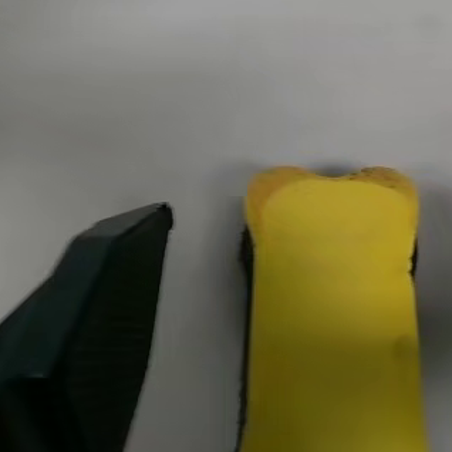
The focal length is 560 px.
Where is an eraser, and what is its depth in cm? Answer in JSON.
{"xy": [331, 317], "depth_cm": 10.1}
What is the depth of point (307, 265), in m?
0.105
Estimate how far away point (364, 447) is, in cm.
9.0
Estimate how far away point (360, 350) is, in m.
0.098
